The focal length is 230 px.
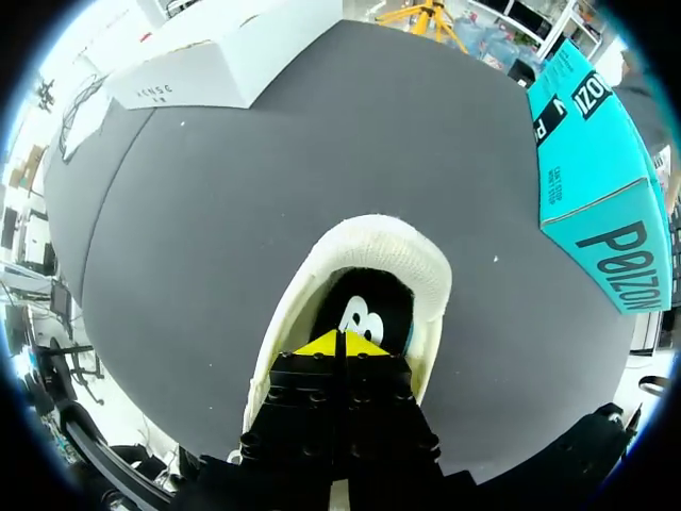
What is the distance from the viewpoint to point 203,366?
163 millimetres

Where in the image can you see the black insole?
(367, 309)

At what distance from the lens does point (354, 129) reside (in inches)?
7.70

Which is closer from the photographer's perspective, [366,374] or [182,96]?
[366,374]

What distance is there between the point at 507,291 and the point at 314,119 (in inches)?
9.93

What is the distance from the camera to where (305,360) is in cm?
8.2

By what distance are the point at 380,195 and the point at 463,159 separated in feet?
0.332

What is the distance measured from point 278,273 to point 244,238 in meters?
0.043

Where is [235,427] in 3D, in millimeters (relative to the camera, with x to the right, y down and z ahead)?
(-105, 174, 152)

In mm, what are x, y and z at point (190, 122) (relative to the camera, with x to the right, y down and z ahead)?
(-194, -164, 205)

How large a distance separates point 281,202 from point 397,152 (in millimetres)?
114

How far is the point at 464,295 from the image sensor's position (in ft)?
0.559

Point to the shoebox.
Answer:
(214, 54)

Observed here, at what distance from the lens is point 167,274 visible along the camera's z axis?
0.580 ft

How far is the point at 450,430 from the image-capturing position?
0.491 feet

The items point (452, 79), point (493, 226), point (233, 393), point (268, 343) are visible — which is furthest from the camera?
point (452, 79)

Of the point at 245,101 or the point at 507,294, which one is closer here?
the point at 507,294

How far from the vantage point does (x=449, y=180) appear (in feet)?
0.611

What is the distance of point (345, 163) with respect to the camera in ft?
0.621
